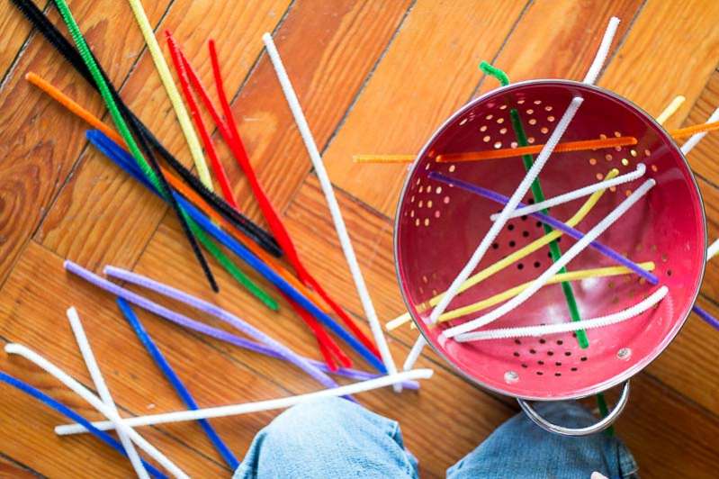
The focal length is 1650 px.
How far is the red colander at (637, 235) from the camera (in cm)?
124.5
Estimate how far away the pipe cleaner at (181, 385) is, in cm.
132.3
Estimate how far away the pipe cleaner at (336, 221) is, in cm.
131.1
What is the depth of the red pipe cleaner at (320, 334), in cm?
131.7
